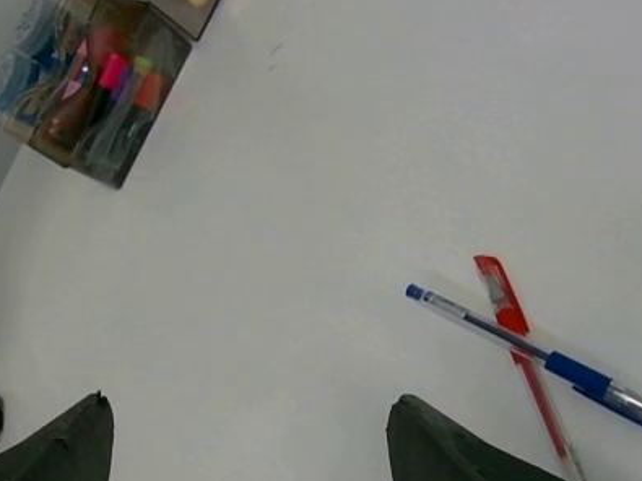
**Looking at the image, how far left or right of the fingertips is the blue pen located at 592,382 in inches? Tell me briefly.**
6.2 in right, more or less.

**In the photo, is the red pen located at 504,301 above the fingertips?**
Yes.

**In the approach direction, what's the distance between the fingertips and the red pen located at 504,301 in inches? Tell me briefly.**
Approx. 5.8 in.

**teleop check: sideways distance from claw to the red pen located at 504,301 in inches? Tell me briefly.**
5.3 in right to line up with the red pen located at 504,301.

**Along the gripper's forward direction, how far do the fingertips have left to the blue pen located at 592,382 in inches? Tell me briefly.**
3.5 in or so.

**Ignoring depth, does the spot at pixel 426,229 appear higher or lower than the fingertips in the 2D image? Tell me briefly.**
The spot at pixel 426,229 is higher in the 2D image.

